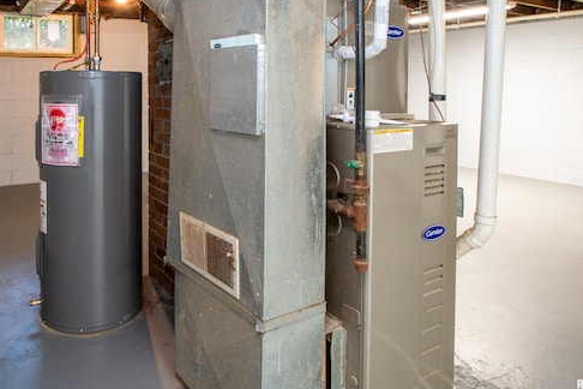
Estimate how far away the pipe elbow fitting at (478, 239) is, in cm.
195.2
